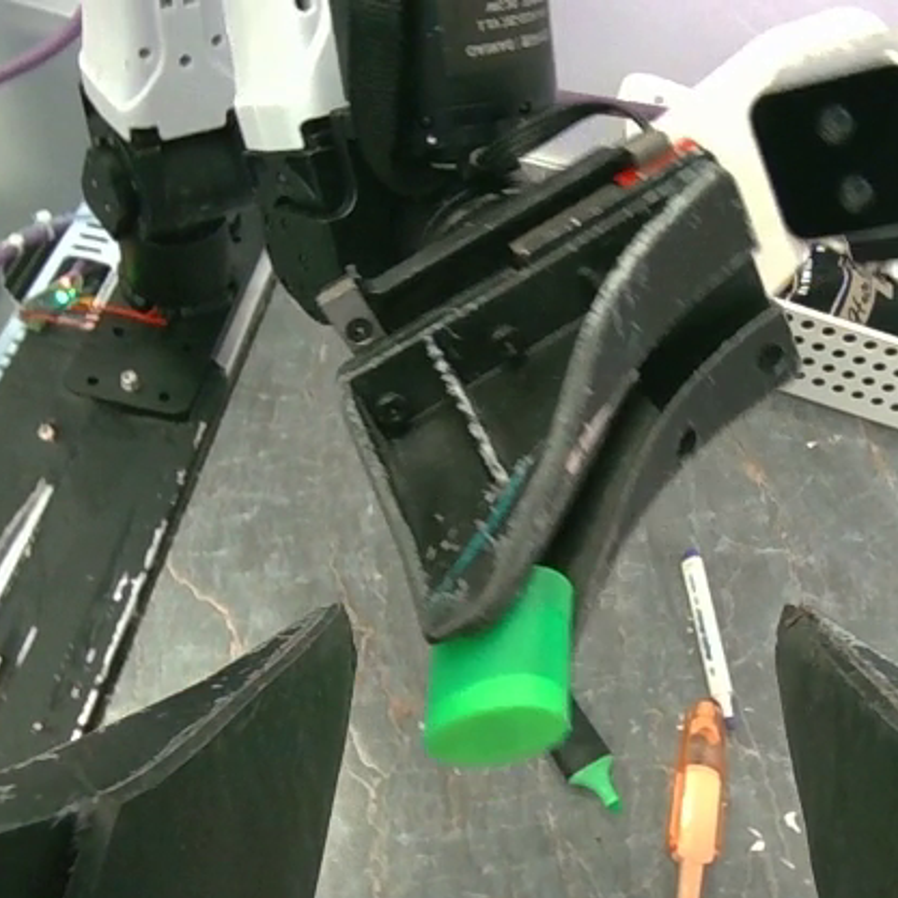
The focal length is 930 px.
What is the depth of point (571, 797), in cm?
47.2
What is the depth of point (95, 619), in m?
0.462
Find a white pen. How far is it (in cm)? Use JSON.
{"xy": [716, 666], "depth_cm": 52.4}
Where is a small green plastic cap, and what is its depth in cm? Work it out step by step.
Location: (500, 672)
Endpoints: (428, 664), (568, 668)
Apparent size = √((568 − 428)² + (668 − 664)²) = 140 px
True size ≈ 2.4 cm
Distance from the camera = focal length × true size / apparent size = 930 × 2.4 / 140 = 15.9 cm
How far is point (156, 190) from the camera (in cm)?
46.9
